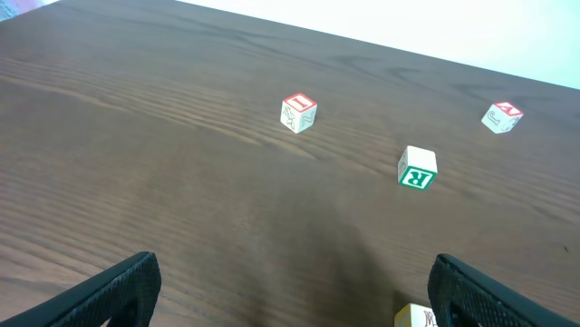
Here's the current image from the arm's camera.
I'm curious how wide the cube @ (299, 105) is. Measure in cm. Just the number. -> 4.4
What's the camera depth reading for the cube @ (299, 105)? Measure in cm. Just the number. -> 33.5
